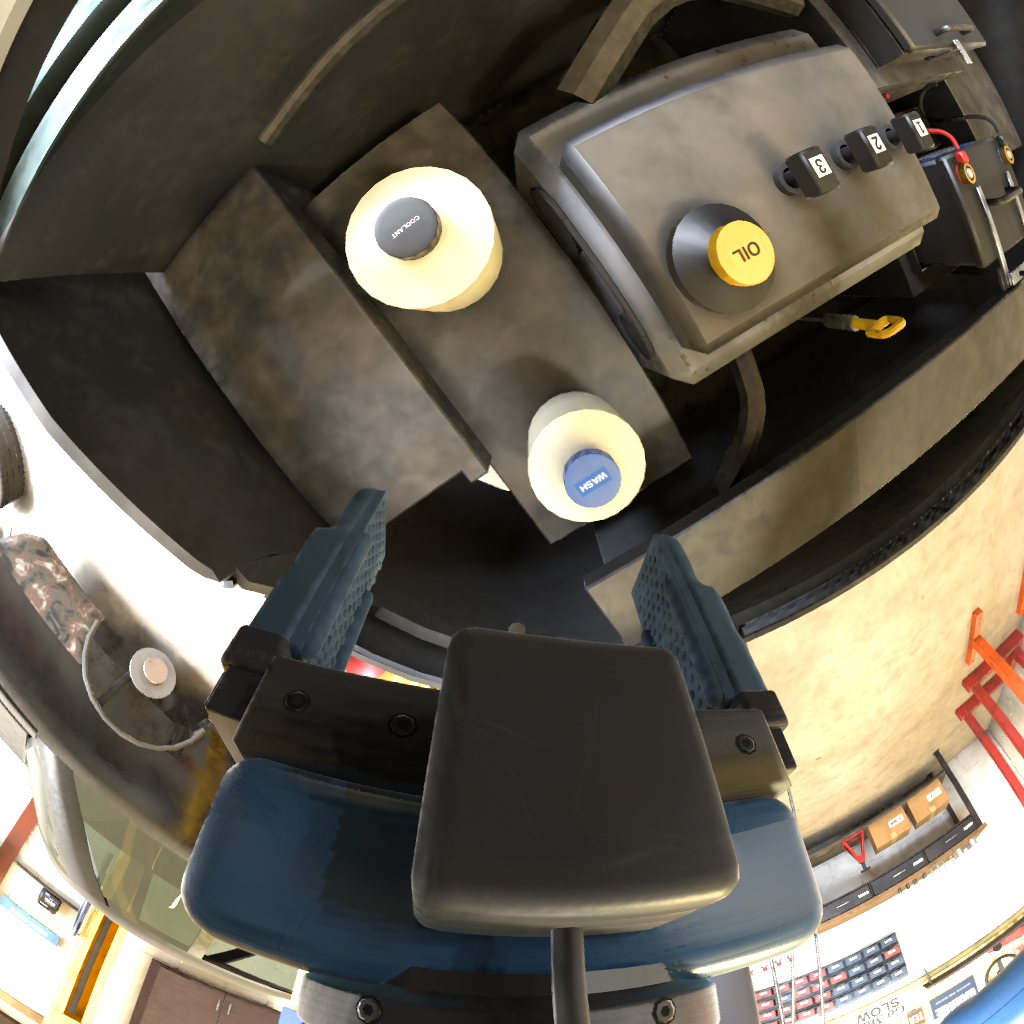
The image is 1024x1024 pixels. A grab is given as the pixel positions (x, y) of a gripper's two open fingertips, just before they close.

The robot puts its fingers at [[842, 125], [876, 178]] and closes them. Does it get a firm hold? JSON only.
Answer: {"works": true}

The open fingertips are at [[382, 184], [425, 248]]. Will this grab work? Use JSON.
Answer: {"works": false, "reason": "finger_hits_object"}

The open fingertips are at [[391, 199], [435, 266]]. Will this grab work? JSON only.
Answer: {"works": true}

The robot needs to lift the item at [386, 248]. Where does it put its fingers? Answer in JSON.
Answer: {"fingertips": [[370, 236], [458, 232]]}

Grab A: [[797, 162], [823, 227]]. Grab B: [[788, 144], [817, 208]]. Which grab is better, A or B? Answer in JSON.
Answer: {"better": "B", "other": "finger_hits_object"}

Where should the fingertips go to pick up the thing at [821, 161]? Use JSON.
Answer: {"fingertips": [[785, 139], [821, 212]]}

